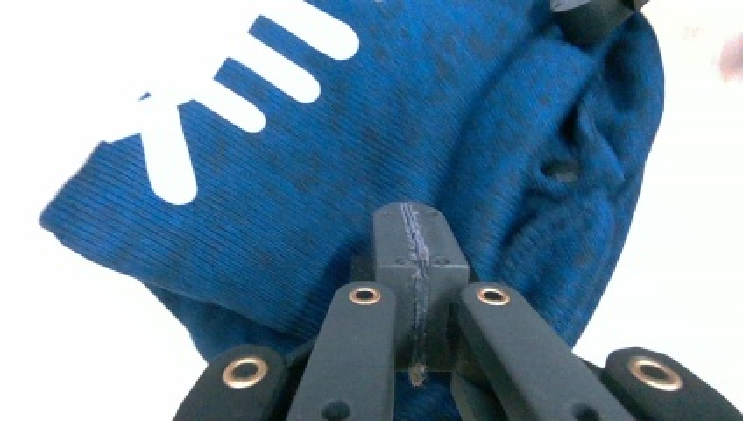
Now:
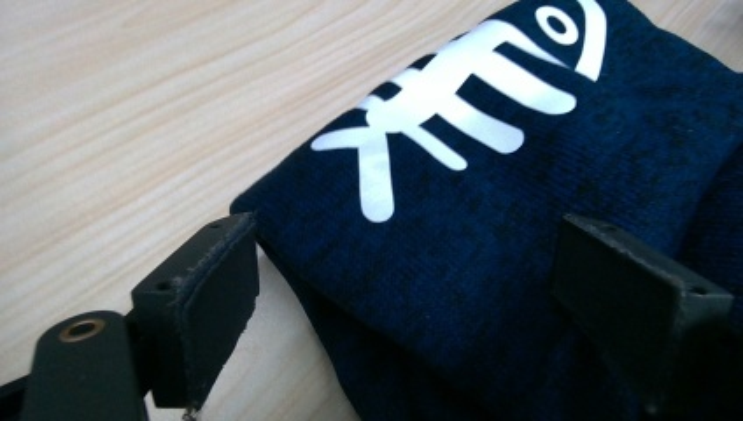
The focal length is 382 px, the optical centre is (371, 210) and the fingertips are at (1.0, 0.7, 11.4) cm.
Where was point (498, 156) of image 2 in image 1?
[295, 108]
